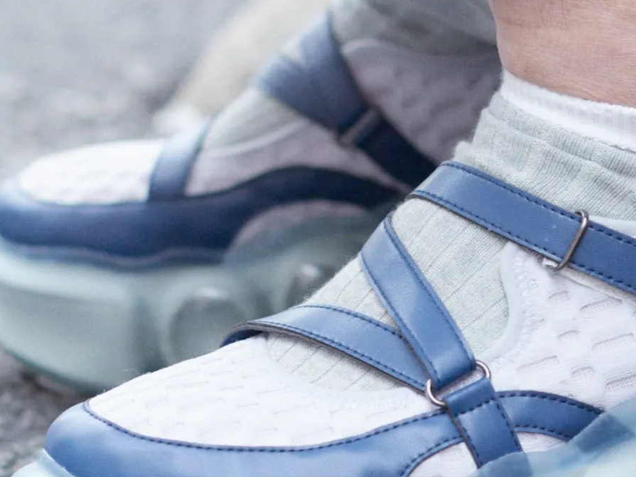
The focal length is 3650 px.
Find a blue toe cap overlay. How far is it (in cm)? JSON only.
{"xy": [279, 470], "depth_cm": 100.2}
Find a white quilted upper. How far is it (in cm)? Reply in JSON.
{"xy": [585, 323], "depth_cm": 102.3}
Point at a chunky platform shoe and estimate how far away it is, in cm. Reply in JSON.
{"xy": [547, 435], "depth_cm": 102.0}
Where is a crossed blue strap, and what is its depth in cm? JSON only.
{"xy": [566, 248], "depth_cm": 102.0}
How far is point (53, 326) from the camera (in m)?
1.264
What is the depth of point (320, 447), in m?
1.008
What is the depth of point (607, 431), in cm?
102.4
